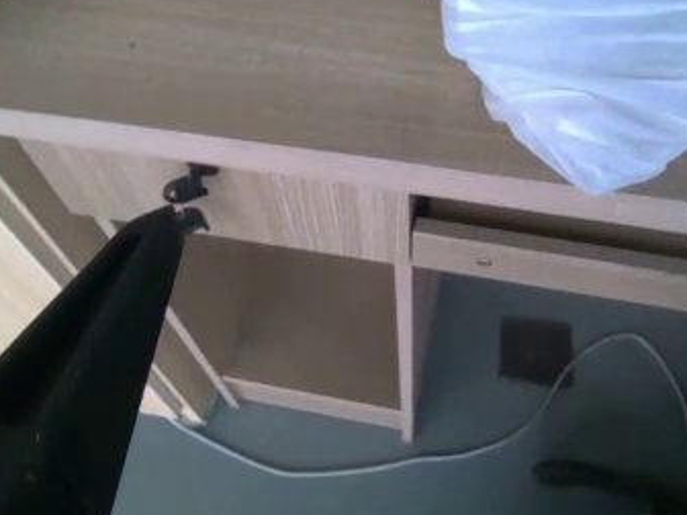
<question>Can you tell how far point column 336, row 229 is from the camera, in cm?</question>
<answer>Point column 336, row 229 sits 49.5 centimeters from the camera.</answer>
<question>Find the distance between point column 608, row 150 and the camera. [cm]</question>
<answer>The photo places point column 608, row 150 at a depth of 35.0 centimeters.</answer>
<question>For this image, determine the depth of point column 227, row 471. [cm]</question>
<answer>The distance between the lens and point column 227, row 471 is 100.1 centimeters.</answer>
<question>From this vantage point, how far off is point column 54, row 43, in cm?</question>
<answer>Along the camera's viewing axis, point column 54, row 43 is 45.9 centimeters out.</answer>
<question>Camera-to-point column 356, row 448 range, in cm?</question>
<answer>The distance from the camera to point column 356, row 448 is 100.0 centimeters.</answer>
